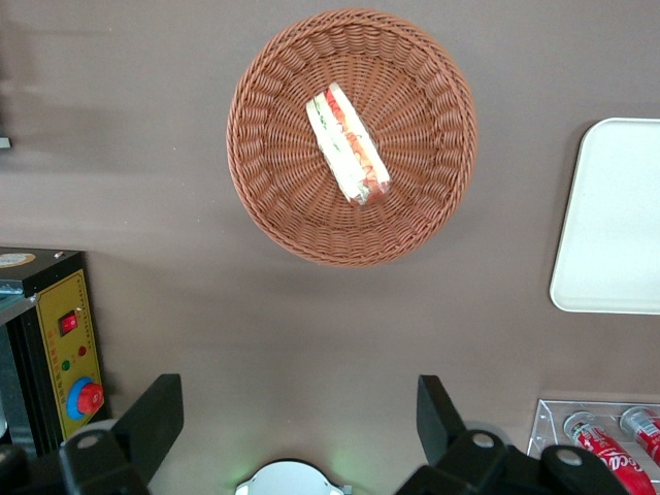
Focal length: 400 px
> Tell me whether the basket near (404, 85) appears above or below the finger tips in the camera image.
Above.
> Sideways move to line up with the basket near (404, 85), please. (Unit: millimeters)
Right by 102 mm.
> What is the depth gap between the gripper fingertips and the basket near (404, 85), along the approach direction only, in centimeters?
Roughly 36.0 cm.
